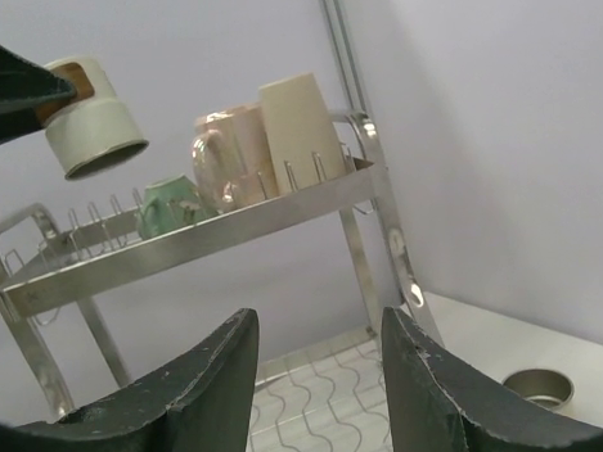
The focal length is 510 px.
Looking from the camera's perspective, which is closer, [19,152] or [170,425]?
[170,425]

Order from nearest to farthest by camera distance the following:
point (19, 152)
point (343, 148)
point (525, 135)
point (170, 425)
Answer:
1. point (170, 425)
2. point (343, 148)
3. point (525, 135)
4. point (19, 152)

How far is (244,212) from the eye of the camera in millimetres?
459

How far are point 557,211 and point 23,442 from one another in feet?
2.434

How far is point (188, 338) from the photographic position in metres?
0.856

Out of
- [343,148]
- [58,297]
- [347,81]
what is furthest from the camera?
[347,81]

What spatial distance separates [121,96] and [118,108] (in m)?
0.361

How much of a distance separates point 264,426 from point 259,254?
0.313 m

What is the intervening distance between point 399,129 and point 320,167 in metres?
0.421

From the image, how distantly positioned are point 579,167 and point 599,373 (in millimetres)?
274

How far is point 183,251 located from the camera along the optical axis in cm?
45.5

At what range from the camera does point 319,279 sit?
37.59 inches

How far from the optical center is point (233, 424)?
0.106 m

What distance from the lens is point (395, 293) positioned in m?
1.029

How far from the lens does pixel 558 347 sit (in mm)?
714

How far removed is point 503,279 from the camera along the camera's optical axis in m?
0.815

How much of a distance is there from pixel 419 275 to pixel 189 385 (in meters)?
0.958

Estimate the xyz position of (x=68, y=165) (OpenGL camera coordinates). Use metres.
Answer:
(-0.191, 0.050, -0.427)

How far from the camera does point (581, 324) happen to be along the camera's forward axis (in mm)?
710

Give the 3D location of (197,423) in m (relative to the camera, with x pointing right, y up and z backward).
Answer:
(-0.016, -0.031, -0.078)

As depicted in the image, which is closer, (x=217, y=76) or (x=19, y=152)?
(x=19, y=152)

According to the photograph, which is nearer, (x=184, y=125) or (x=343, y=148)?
(x=343, y=148)

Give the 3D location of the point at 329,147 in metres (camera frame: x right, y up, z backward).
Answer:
(0.030, 0.082, -0.530)
